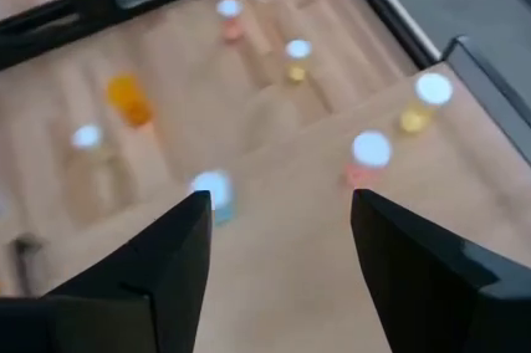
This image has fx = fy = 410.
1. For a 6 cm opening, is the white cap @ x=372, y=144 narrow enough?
Yes.
